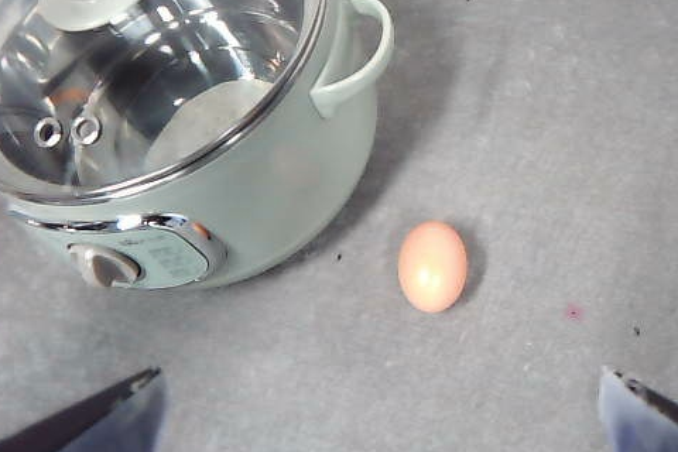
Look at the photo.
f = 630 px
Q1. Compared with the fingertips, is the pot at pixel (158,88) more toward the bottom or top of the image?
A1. top

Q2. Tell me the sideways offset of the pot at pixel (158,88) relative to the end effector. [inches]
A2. left by 6.8

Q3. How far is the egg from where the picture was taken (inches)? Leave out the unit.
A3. 14.8

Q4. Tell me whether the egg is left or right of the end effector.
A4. right

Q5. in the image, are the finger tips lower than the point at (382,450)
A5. no

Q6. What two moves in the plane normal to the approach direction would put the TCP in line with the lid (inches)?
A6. left by 7.5, then up by 1.9

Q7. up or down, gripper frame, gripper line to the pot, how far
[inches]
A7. up by 0.9

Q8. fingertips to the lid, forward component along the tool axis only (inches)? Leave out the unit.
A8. 13.5

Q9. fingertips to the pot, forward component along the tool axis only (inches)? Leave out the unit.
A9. 14.3

